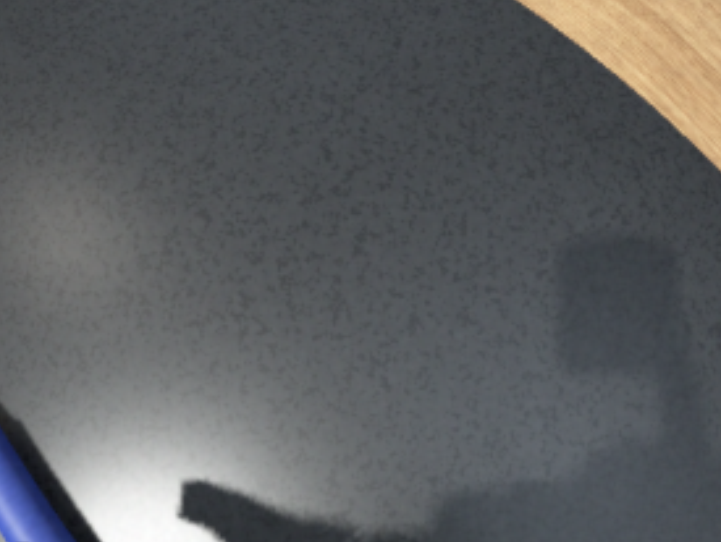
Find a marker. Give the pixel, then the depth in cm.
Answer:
[38, 524], 14.1 cm

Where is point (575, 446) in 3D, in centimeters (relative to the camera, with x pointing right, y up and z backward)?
(6.8, -5.2, -16.8)

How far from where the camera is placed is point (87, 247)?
18.7cm

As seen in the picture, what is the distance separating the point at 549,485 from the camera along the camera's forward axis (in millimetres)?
164

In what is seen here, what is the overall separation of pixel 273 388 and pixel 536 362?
82 millimetres

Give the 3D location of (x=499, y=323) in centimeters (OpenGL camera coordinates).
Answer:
(4.4, -1.6, -18.1)

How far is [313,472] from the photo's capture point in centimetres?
16.4

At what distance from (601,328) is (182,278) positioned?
0.138 metres

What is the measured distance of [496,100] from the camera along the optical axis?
0.683ft

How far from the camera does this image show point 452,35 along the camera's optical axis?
0.218m

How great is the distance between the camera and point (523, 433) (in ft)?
0.556

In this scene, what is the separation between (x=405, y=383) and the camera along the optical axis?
0.570 feet

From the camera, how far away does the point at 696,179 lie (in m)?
0.202
